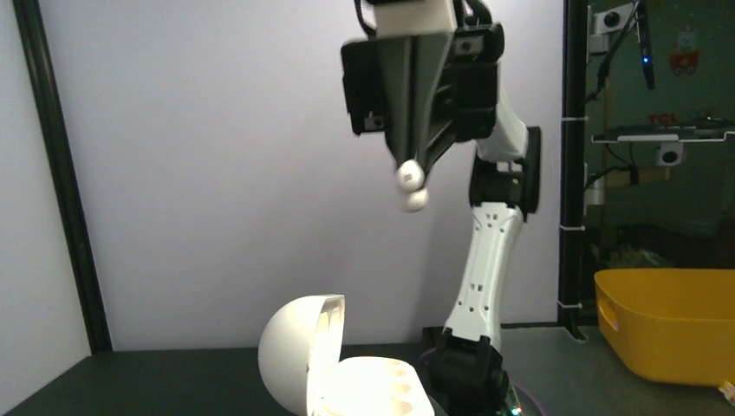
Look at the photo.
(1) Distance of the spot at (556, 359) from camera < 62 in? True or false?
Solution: true
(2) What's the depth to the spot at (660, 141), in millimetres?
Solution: about 622 mm
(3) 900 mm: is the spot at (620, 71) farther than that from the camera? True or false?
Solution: false
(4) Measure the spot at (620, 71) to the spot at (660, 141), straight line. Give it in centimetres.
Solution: about 14.8 cm
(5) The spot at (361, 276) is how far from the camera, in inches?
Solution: about 30.4 in
